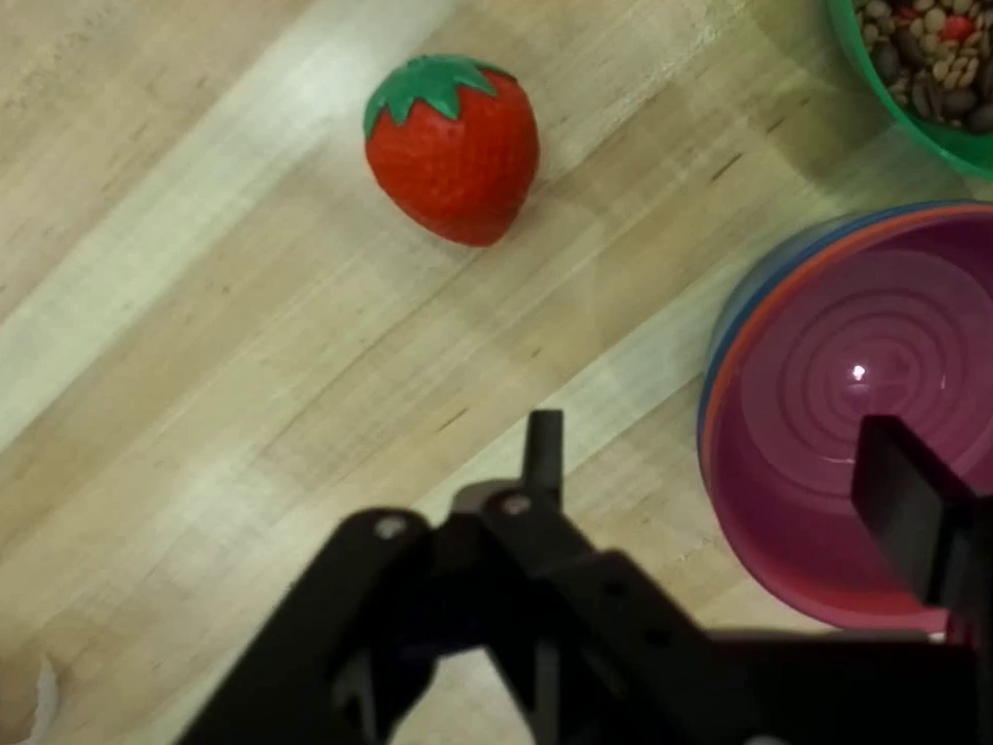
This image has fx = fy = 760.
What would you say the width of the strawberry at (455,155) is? 4.5 cm or so.
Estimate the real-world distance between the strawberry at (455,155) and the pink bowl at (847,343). About 13.4 cm.
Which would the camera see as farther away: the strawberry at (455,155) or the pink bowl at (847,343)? It would be the pink bowl.
